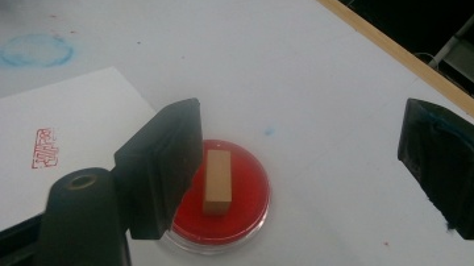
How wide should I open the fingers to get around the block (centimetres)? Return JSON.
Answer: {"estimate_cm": 1.5}
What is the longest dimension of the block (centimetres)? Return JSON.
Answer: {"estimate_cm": 3.8}
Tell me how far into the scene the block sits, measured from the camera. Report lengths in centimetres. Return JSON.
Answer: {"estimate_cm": 17.1}
